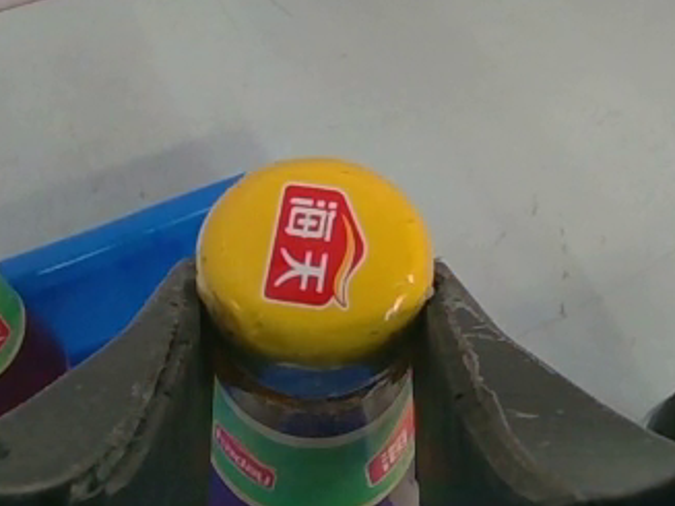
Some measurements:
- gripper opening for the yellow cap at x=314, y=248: 3 cm.
